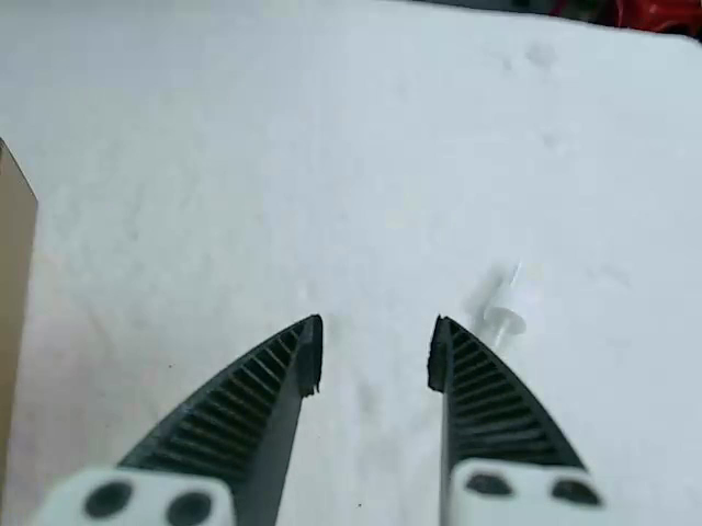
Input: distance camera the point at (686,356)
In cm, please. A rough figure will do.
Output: Its depth is about 32 centimetres.
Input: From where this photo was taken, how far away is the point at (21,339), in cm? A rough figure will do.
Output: Depth: 23 centimetres.
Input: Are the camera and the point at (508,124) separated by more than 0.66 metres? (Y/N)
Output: N
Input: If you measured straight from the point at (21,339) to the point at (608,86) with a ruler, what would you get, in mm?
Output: ~478 millimetres
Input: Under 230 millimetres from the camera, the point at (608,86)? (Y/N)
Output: N
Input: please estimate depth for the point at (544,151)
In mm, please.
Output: It's roughly 385 millimetres from the lens.
